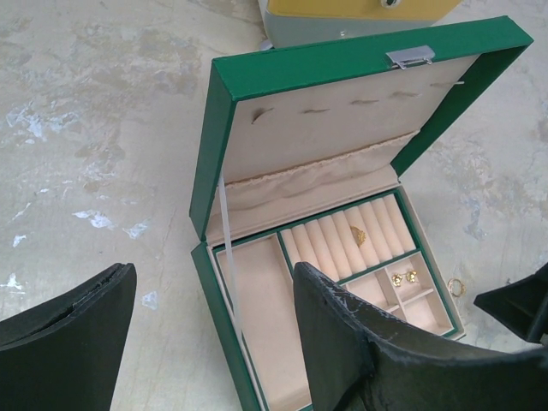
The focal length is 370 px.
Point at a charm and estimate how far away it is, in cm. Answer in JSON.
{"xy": [359, 235], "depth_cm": 36.2}
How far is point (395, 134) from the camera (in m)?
0.333
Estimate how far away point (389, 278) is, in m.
0.362
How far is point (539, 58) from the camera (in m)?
0.605
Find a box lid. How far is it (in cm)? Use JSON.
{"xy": [311, 103], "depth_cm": 23.7}
